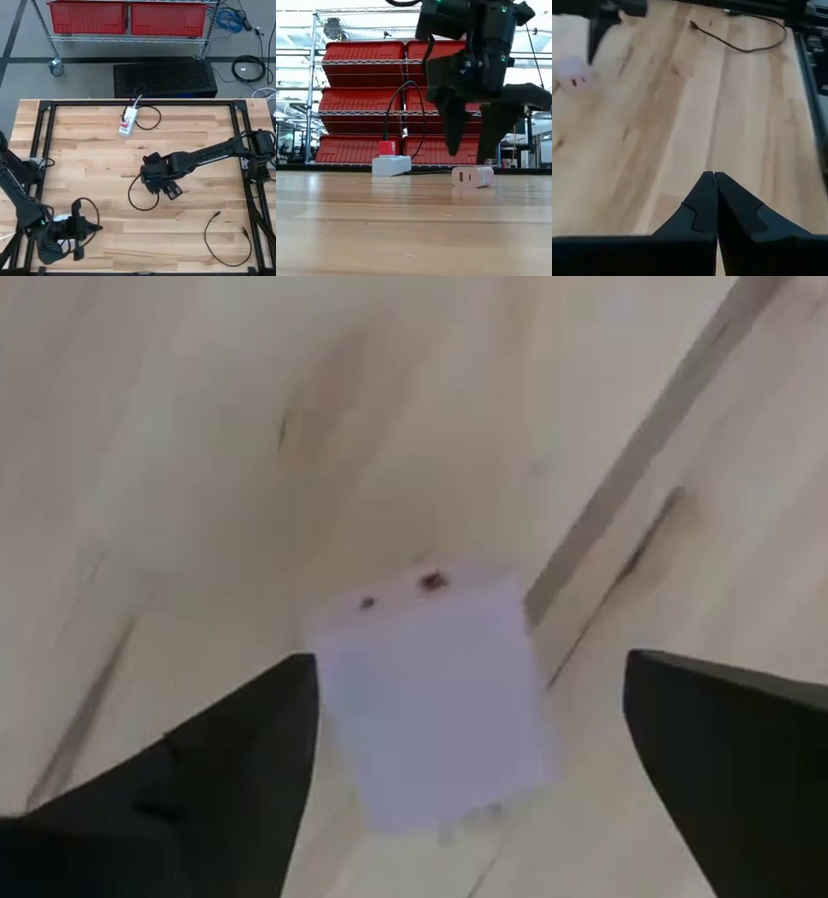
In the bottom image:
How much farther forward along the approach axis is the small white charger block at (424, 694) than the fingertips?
0.7 centimetres
